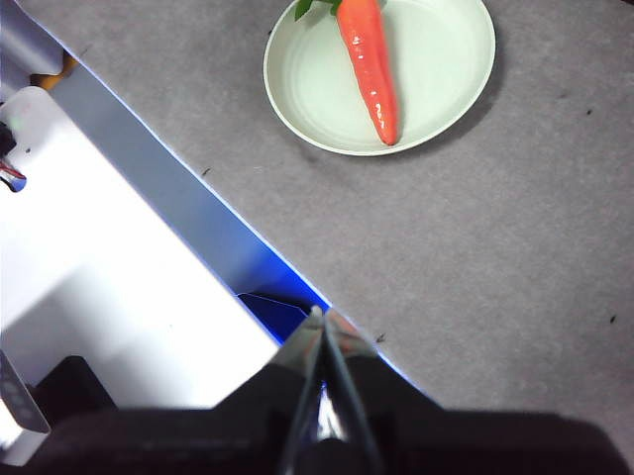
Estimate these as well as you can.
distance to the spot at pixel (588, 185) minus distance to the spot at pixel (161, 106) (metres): -0.100
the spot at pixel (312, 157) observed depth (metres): 0.395
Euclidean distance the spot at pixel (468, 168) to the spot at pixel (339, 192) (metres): 0.107
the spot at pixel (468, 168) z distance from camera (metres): 0.364
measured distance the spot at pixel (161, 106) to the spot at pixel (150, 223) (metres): 0.120
